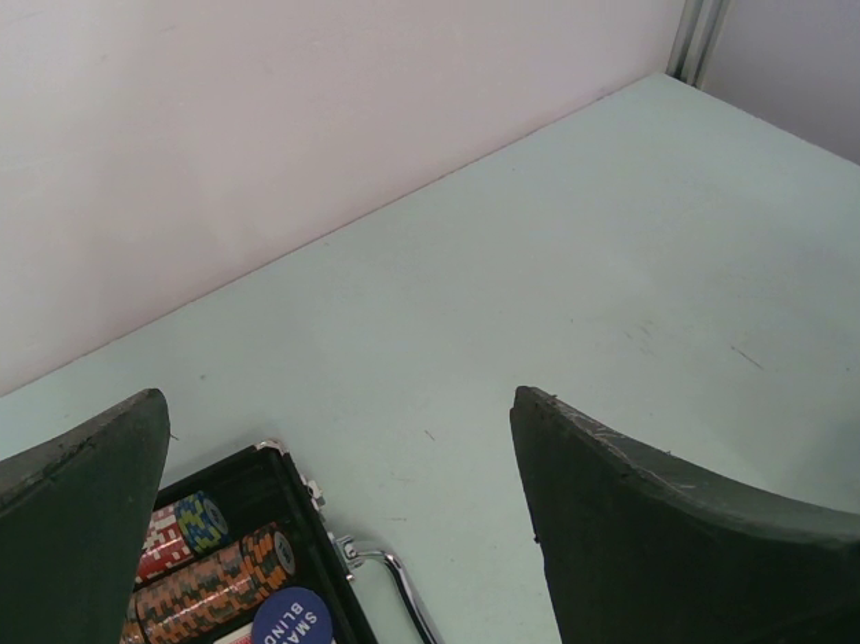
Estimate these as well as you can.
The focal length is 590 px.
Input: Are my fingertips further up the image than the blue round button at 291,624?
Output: Yes.
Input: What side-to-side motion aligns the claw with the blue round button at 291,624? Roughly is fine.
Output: From here, 3 centimetres left.
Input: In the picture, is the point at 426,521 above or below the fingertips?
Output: The point at 426,521 appears below the fingertips in the picture.
